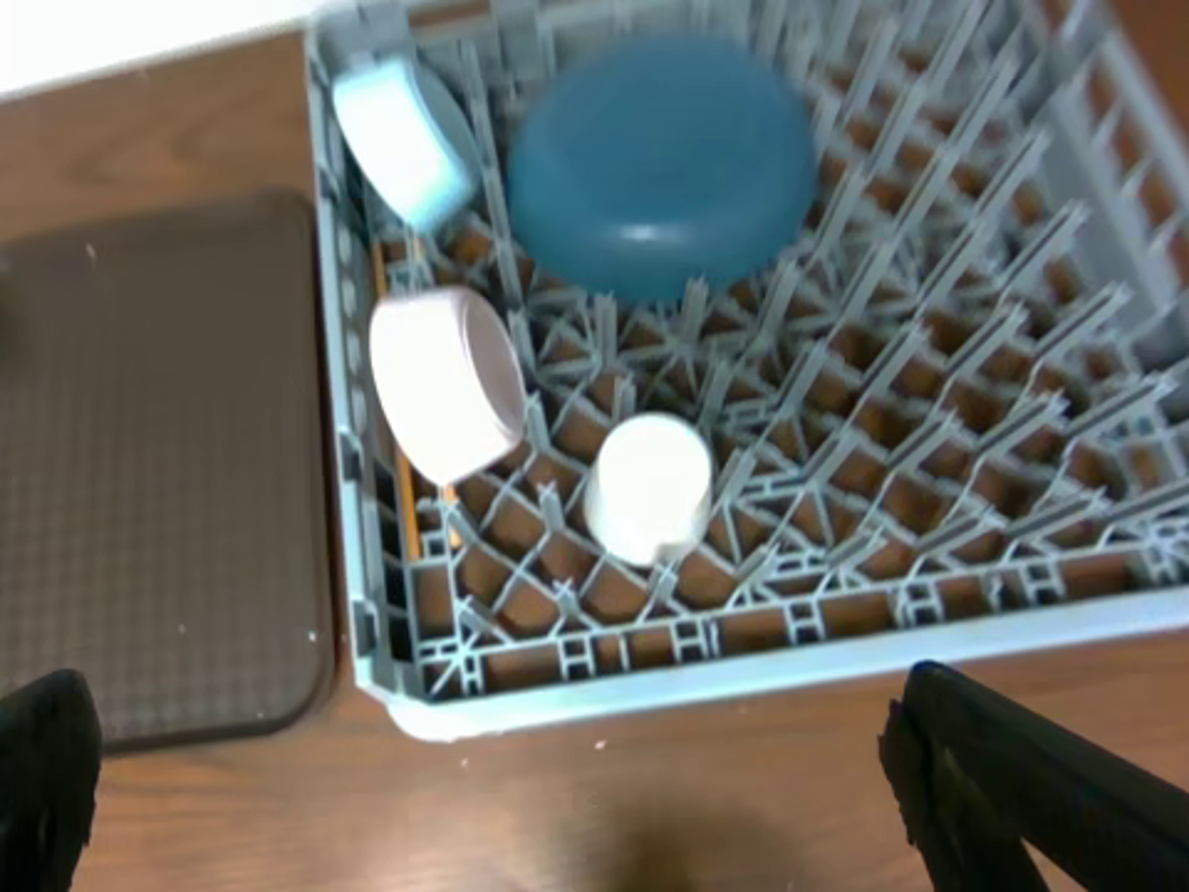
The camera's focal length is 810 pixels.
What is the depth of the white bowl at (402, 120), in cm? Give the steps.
Physical size ≈ 10.4 cm
Edges: (362, 66), (457, 209)
Size in the image = sqrt((457 - 362)^2 + (209 - 66)^2) = 172 px
Distance from the camera = focal length * physical size / size in the image = 810 * 10.4 / 172 = 49.0 cm
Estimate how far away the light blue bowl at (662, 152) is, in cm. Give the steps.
Physical size ≈ 18.1 cm
Edges: (510, 205), (808, 131)
Size in the image = sqrt((808 - 510)^2 + (205 - 131)^2) = 307 px
Distance from the camera = focal length * physical size / size in the image = 810 * 18.1 / 307 = 47.8 cm
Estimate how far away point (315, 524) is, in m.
0.54
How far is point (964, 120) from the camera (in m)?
0.53
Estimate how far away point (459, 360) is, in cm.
42.7
